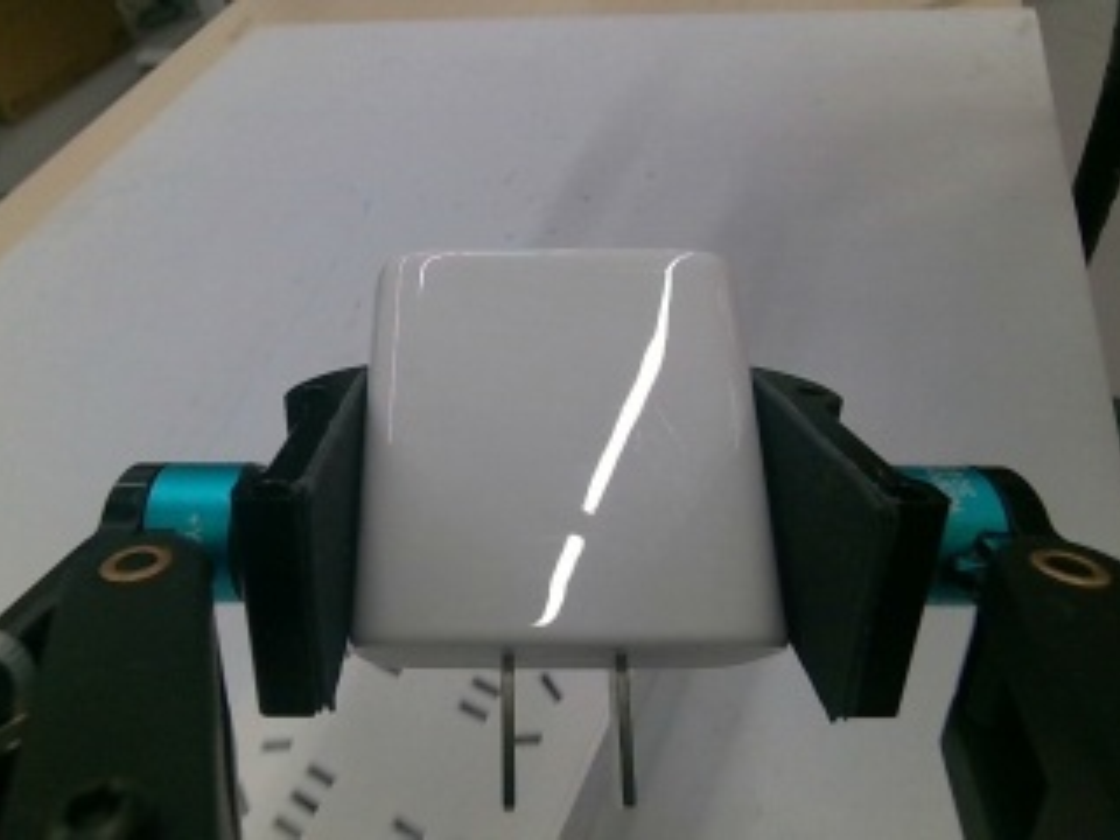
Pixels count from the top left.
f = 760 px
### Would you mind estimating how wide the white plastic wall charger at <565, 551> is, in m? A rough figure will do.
0.05

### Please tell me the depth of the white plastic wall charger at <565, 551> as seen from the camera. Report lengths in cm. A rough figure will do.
9

